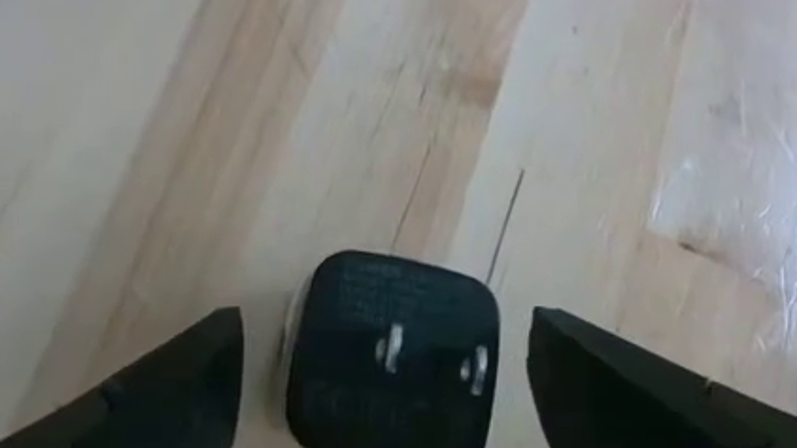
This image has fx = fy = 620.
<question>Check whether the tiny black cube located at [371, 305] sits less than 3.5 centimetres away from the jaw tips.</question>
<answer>yes</answer>
